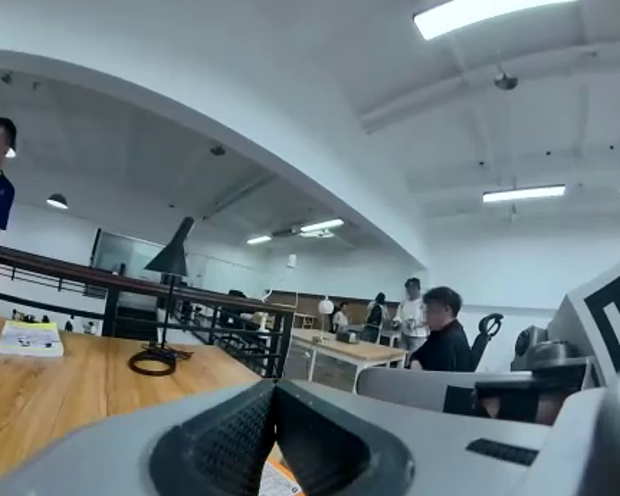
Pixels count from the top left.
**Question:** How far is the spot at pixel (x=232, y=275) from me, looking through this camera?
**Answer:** It's about 657 centimeters away.

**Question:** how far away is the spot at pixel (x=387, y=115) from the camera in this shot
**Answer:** Looks like 261 centimeters.

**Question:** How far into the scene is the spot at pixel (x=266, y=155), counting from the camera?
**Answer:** It's about 161 centimeters away.

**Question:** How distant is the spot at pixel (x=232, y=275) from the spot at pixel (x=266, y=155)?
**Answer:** Just about 563 centimeters.

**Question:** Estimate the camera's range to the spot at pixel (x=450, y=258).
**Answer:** Estimated at 410 centimeters.

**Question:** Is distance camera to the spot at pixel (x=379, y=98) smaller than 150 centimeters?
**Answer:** No.

